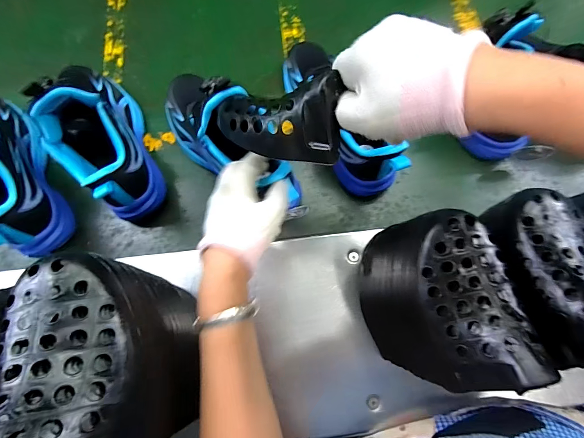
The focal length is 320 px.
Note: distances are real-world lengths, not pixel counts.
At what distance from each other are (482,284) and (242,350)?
0.676 feet

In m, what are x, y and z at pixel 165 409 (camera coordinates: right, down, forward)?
(-0.101, 0.152, 0.256)

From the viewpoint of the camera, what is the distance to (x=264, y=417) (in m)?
0.271

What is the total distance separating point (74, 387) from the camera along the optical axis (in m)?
0.195

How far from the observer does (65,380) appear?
19.5cm

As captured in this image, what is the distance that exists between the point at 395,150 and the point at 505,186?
239 millimetres

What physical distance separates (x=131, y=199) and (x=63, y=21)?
1.283ft

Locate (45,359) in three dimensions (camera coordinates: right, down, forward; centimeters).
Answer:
(-15.3, 8.7, 20.0)

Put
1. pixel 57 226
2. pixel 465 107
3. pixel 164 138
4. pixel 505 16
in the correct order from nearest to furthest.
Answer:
1. pixel 465 107
2. pixel 505 16
3. pixel 57 226
4. pixel 164 138

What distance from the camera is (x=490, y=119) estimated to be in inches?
6.86

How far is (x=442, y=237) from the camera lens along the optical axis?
0.271 metres

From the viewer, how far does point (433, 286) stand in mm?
266

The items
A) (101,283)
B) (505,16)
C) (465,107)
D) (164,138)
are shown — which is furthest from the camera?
(164,138)

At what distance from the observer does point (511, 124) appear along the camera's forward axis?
17.1 cm

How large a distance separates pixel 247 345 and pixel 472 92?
0.252m

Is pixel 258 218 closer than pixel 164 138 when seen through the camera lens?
Yes

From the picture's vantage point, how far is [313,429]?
1.345 ft

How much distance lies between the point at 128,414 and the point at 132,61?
52.2 centimetres

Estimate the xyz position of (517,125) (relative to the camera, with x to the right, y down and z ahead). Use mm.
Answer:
(121, -50, 171)

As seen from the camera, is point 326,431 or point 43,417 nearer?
point 43,417

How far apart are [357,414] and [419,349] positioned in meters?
0.183

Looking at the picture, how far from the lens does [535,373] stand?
221mm

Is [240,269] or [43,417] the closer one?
[43,417]
